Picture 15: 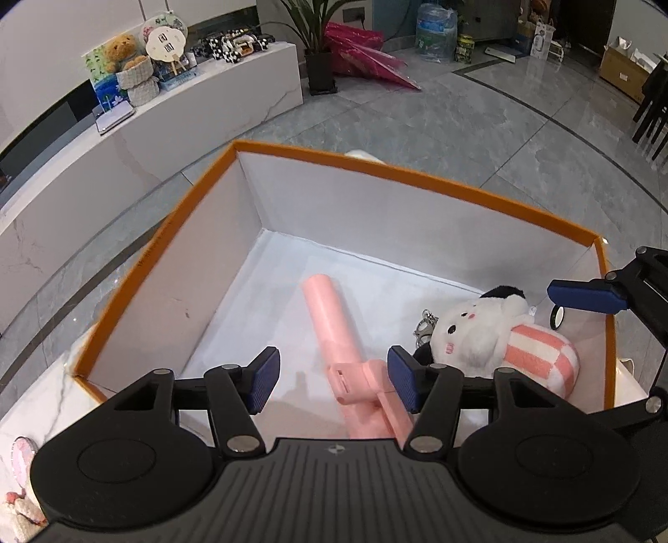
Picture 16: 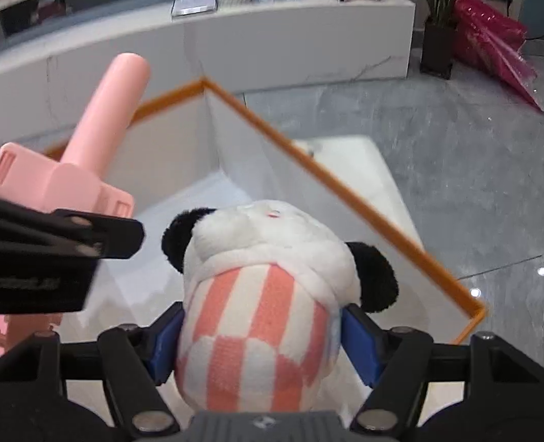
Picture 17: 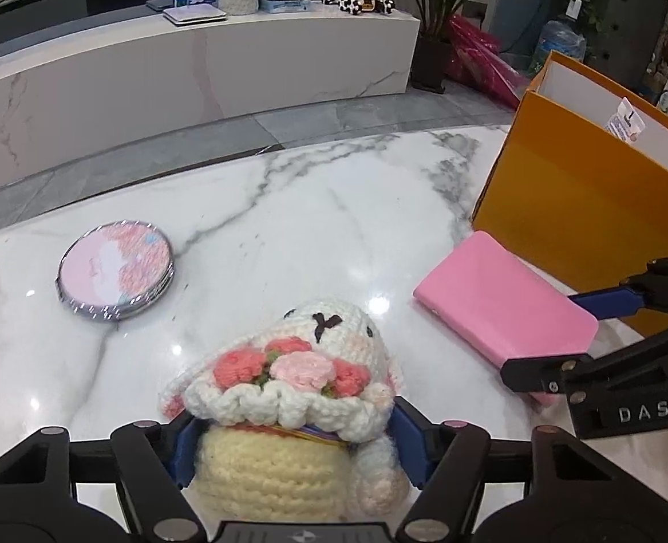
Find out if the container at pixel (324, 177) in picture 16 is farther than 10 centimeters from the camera Yes.
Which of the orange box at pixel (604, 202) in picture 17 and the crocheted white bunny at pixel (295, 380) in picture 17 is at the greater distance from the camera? The orange box is deeper.
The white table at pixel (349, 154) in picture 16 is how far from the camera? Close to 42.6 centimeters.
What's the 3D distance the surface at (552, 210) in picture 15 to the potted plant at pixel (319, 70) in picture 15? Estimated: 113.9 centimeters.
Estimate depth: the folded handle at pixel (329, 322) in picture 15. 23.6 centimeters or so.
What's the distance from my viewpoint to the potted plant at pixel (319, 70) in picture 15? It's roughly 119.4 centimeters from the lens.
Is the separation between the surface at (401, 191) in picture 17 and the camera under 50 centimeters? Yes.
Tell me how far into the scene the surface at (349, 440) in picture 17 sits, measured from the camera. 11.3 centimeters or so.
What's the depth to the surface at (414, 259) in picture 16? Its depth is about 19.1 centimeters.
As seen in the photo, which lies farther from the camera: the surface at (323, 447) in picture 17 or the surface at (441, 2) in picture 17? It would be the surface at (441, 2) in picture 17.
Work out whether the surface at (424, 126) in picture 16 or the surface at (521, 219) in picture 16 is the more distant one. It would be the surface at (424, 126) in picture 16.
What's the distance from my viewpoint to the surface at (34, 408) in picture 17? Around 16.7 centimeters.
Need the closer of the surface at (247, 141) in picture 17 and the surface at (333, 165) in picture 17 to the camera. It looks like the surface at (333, 165) in picture 17 is nearer.
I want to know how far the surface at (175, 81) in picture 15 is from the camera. Its depth is about 85.0 centimeters.
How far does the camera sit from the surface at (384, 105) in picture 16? About 120.3 centimeters.
